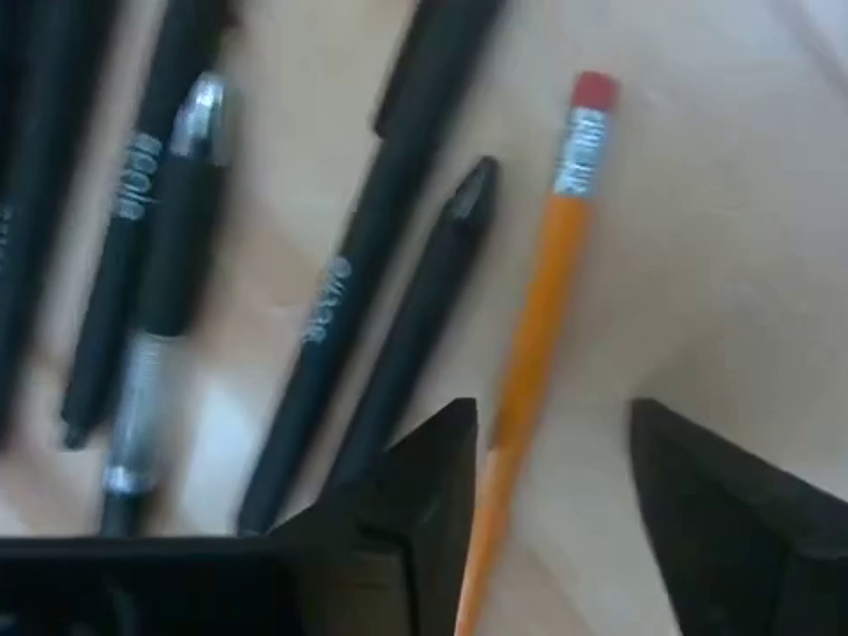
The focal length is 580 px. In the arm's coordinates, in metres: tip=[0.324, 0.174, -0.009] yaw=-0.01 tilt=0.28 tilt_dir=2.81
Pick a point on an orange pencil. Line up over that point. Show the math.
Orange pencil: at (536, 301)
Spot straight below the gripper: (558, 409)
Error right in the picture ≈ -0.004 m
Error up in the picture ≈ 0.023 m
Picture right, in the arm's axes = (cos(yaw), sin(yaw)) = (cos(-0.01), sin(-0.01)) = (1.000, -0.010)
Picture up, in the arm's axes = (-sin(yaw), cos(yaw)) = (0.010, 1.000)
Move = error right × picture right + error up × picture up = -0.004 × (1.000, -0.010) + 0.023 × (0.010, 1.000) = (-0.004, 0.023) m
New position = tip + move = (0.324, 0.174) + (-0.004, 0.023) = (0.320, 0.197) m
Length of the move = √((-0.004)² + 0.023²) = 0.023 m
Already lined up (within 0.02 m)? 0.023 ≥ 0.02, so no
